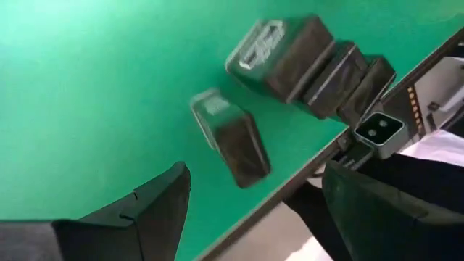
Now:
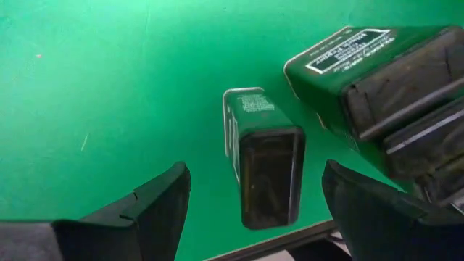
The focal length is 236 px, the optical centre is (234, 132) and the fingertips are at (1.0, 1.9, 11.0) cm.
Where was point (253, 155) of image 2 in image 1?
[226, 143]
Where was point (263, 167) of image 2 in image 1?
[234, 146]
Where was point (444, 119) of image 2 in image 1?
[332, 72]
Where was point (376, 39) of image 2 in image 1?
[276, 32]
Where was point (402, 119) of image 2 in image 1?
[307, 81]
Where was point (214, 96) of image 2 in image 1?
[184, 105]
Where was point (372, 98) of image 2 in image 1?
[281, 76]
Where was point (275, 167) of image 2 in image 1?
[242, 143]
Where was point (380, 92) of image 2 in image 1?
[285, 71]
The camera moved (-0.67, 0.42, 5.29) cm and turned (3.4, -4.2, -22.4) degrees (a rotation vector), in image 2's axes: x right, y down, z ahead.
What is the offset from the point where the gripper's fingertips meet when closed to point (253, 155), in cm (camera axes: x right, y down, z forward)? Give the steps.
Same point in image 1: (226, 143)
Lens distortion: small
With the camera's turn undone = (226, 143) rotated by (-3.4, 4.2, 22.4) degrees = (237, 156)
Shift in x = 237 - 253 = -16 px
Pixels from centre = 237 - 234 = 3 px
Depth = (focal length · move right - pixels from centre · move ahead) / shift = (236 · (-0.67) - 3 · 5.29) / (-16) = (-158.12 - 15.87) / (-16) = -173.99 / (-16) = 10.9 cm
Right of the camera = (x - centre x) · depth / focal length = (253 - 234) · 10.9 / 236 = 0.9 cm
Down from the camera = (y - centre y) · depth / focal length = (155 - 132) · 10.9 / 236 = 1.1 cm
From the fingertips = (right, down, depth) - fingertips = (0.9, 1.1, 10.9) - (1.0, 1.9, 11.0) = (-0.1, -0.8, -0.1) cm
Would closing now pinch that exact spot? yes
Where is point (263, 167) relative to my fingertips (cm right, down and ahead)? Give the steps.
Same point in image 1: (234, 146)
Lens distortion: small
With the camera's turn undone = (234, 146) rotated by (-3.4, 4.2, 22.4) degrees = (243, 162)
Shift in x = 243 - 263 = -20 px
Pixels from centre = 243 - 234 = 9 px
Depth = (focal length · move right - pixels from centre · move ahead) / shift = (236 · (-0.67) - 9 · 5.29) / (-20) = (-158.12 - 47.61) / (-20) = -205.73 / (-20) = 10.3 cm
Right of the camera = (x - centre x) · depth / focal length = (263 - 234) · 10.3 / 236 = 1.3 cm
Down from the camera = (y - centre y) · depth / focal length = (167 - 132) · 10.3 / 236 = 1.5 cm
From the fingertips = (right, down, depth) - fingertips = (1.3, 1.5, 10.3) - (1.0, 1.9, 11.0) = (0.3, -0.4, -0.7) cm
Would closing now pinch that exact spot? yes
